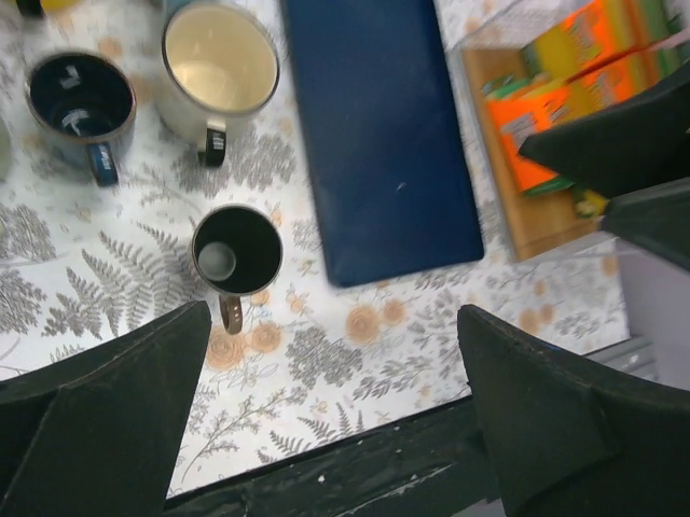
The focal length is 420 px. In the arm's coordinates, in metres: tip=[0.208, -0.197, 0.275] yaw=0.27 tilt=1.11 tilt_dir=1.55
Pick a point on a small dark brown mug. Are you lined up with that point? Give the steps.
Small dark brown mug: pixel (238, 253)
Where the gripper would land, going straight down: (190, 322)
Gap right in the picture ≈ 0.035 m
Gap up in the picture ≈ 0.061 m
Picture right, in the arm's axes = (cos(yaw), sin(yaw)) = (cos(0.27), sin(0.27)) = (0.964, 0.267)
Picture up, in the arm's axes = (-sin(yaw), cos(yaw)) = (-0.267, 0.964)
Move = gap right × picture right + gap up × picture up = 0.035 × (0.964, 0.267) + 0.061 × (-0.267, 0.964) = (0.017, 0.068) m
Goal = tip + move = (0.208, -0.197) + (0.017, 0.068) = (0.225, -0.129) m
Distance to move = √(0.017² + 0.068²) = 0.070 m
Lined up (within 0.02 m)? 0.070 ≥ 0.02, so no
